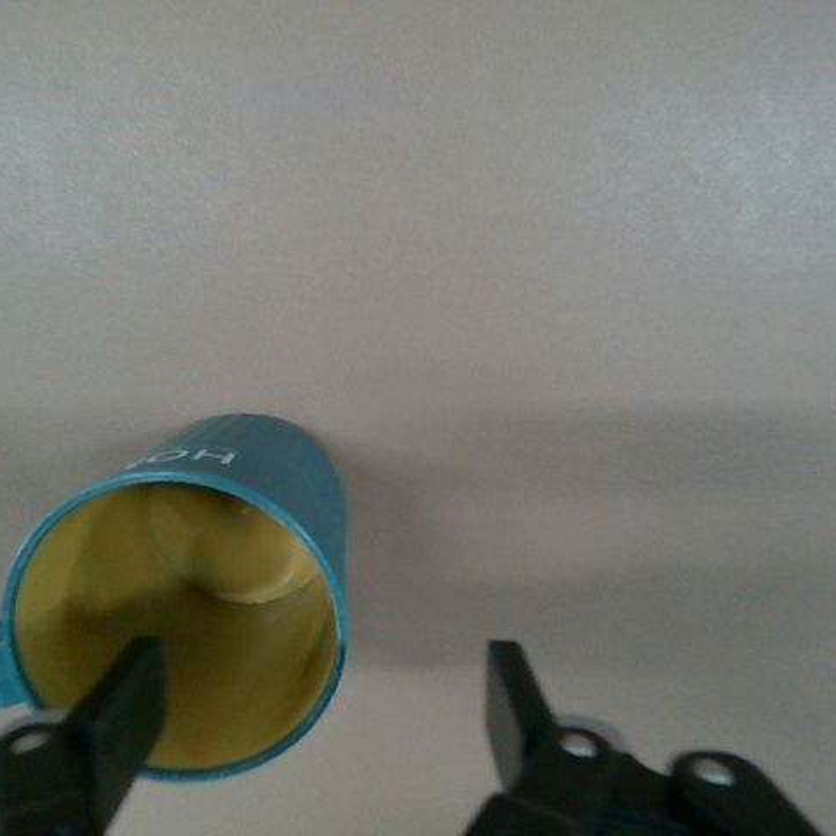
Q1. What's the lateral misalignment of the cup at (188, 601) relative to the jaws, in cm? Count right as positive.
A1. -5.8

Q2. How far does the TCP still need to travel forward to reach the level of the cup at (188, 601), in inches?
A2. 3.4

